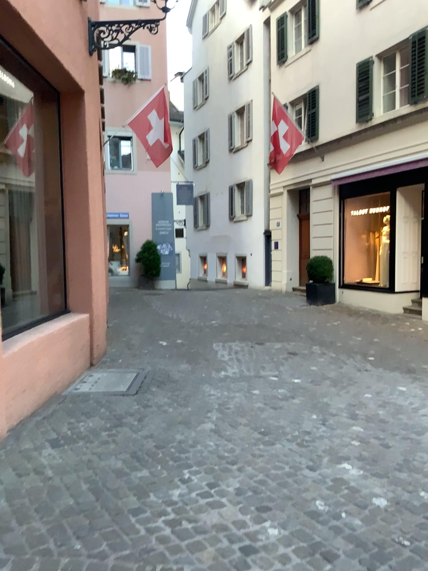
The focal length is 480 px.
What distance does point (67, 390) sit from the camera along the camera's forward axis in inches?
181

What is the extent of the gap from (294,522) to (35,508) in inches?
51.8

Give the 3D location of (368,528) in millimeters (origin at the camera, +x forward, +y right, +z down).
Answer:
(2393, 779, 1255)

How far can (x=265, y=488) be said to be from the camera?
9.04 feet

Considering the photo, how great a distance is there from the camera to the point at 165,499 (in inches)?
101

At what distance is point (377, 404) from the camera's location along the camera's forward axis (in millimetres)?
4633

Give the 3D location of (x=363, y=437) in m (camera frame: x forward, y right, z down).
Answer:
(3.71, 1.17, 1.23)

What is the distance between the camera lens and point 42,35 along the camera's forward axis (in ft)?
14.0

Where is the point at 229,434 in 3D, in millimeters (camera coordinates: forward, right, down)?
(3543, 123, 1160)

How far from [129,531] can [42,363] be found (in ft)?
7.35

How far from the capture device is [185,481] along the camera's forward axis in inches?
110

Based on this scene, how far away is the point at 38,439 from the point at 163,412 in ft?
3.41

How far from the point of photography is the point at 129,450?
3.19 meters

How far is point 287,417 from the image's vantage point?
403cm

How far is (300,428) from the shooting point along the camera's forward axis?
3787 mm
